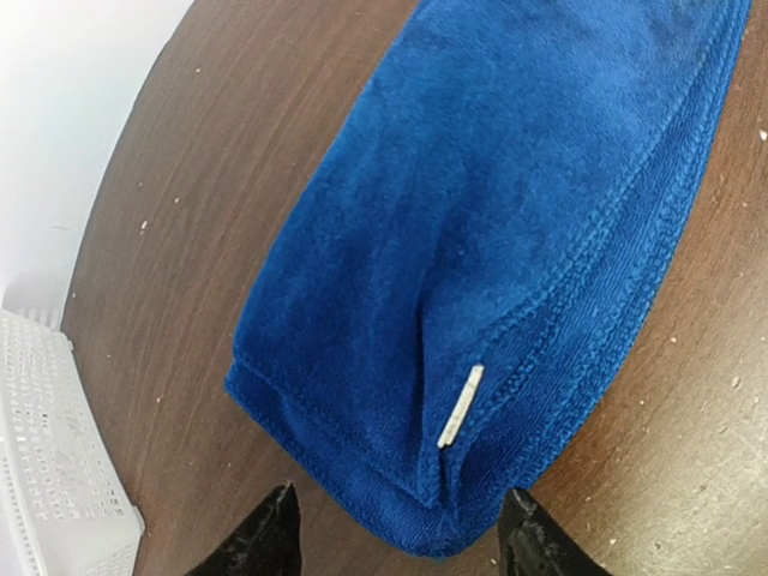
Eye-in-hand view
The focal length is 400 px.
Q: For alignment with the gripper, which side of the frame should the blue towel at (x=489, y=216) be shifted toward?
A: left
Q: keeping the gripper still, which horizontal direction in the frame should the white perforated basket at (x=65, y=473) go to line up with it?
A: right
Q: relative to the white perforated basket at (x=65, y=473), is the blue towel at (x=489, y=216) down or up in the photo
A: up
